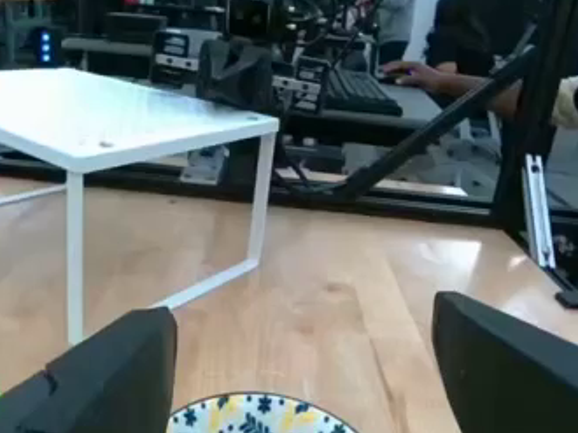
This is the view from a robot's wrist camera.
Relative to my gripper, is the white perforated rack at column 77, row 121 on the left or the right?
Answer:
left
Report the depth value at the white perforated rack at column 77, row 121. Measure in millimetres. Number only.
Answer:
444
